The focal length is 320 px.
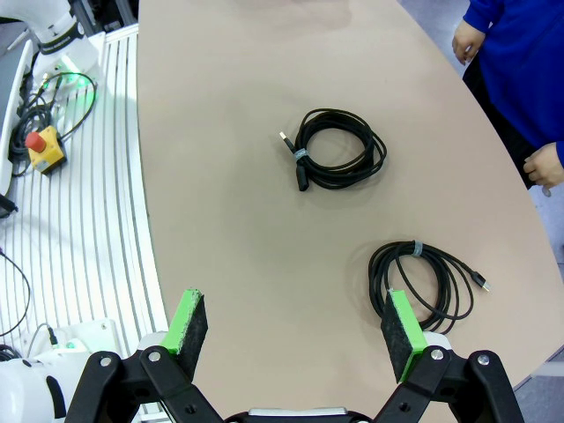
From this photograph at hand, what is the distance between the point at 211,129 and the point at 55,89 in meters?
0.55

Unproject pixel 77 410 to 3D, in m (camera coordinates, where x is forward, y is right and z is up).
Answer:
(0.066, -0.058, -0.055)

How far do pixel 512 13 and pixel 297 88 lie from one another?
557mm

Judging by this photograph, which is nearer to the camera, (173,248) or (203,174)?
(173,248)

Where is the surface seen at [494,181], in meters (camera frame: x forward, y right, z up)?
(0.441, 0.351, 0.061)

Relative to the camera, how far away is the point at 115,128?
0.64 meters

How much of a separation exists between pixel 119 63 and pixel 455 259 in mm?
886

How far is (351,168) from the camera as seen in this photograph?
1.404 ft

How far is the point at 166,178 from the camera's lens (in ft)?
1.42

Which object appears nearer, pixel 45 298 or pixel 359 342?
pixel 359 342

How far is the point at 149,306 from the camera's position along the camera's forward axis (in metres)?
0.51

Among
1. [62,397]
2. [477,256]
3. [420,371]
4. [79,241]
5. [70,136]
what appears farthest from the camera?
[70,136]

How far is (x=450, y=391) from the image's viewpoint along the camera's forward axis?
0.09 m

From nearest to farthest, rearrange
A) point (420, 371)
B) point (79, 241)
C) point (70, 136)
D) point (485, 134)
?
point (420, 371), point (485, 134), point (79, 241), point (70, 136)

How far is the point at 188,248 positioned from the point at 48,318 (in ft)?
1.27

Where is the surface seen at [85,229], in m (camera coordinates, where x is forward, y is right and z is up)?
(0.554, -0.388, -0.022)

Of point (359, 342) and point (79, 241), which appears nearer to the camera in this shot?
point (359, 342)

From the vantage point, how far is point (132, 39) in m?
0.75

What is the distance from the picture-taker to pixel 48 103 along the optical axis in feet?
2.09

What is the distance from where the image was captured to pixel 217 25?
0.55 meters

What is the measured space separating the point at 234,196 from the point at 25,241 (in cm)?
52.0

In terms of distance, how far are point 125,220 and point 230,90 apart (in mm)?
311

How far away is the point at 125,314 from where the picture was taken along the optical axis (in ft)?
1.64
